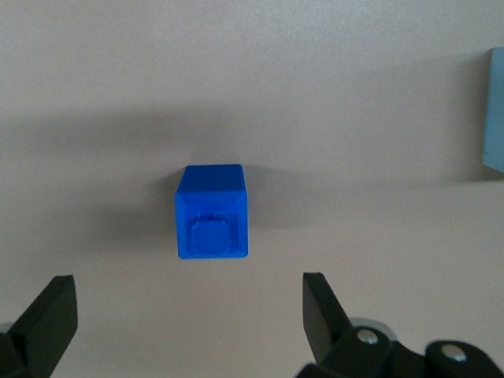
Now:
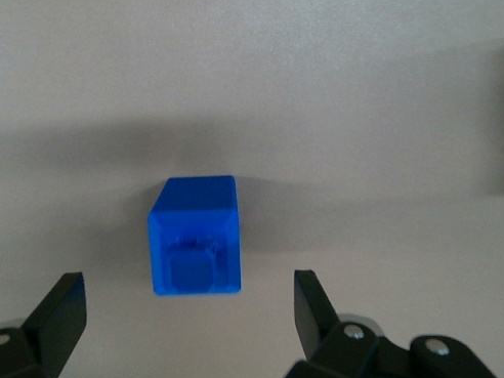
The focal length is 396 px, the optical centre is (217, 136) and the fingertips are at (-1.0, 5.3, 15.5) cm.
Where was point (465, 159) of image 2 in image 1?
[435, 153]
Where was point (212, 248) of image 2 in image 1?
[226, 221]
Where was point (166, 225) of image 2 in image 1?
[190, 203]
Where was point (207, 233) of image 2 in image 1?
[222, 210]
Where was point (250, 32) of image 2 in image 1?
[257, 44]
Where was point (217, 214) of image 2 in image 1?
[230, 195]
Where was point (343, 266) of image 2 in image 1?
[332, 241]
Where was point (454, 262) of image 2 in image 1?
[424, 238]
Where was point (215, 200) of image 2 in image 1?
[229, 184]
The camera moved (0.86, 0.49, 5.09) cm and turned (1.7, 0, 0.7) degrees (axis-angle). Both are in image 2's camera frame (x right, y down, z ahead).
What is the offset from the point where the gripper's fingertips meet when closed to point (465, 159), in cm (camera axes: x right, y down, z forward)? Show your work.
Match in image 1: (435, 153)
Lens distortion: small
Without the rotation = (435, 153) rotated by (-1.7, 0, -0.7) degrees = (436, 162)
Shift in x = 436 - 465 = -29 px
Pixels from centre = 436 - 217 = 219 px
Depth = (focal length * move right - pixels from centre * move ahead) / shift = (396 * 0.86 - 219 * 5.09) / (-29) = (340.56 - 1114.71) / (-29) = -774.15 / (-29) = 26.7 cm
Right of the camera ~ 16.9 cm
Down from the camera ~ 1.5 cm
From the fingertips = (right, down, depth) - fingertips = (16.9, 1.5, 26.7) - (-1.0, 5.3, 15.5) = (17.9, -3.8, 11.2) cm
Between the fingers? no
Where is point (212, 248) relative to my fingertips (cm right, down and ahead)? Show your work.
Match in image 1: (226, 221)
Lens distortion: small
Without the rotation = (226, 221) rotated by (-1.7, 0, -0.7) degrees = (227, 233)
Shift in x = 227 - 212 = 15 px
Pixels from centre = 227 - 217 = 10 px
Depth = (focal length * move right - pixels from centre * move ahead) / shift = (396 * 0.86 - 10 * 5.09) / 15 = (340.56 - 50.9) / 15 = 289.66 / 15 = 19.3 cm
Right of the camera = (x - centre x) * depth / focal length = (212 - 217) * 19.3 / 396 = -0.2 cm
Down from the camera = (y - centre y) * depth / focal length = (248 - 136) * 19.3 / 396 = 5.5 cm
From the fingertips = (right, down, depth) - fingertips = (-0.2, 5.5, 19.3) - (-1.0, 5.3, 15.5) = (0.8, 0.2, 3.8) cm
Between the fingers? no
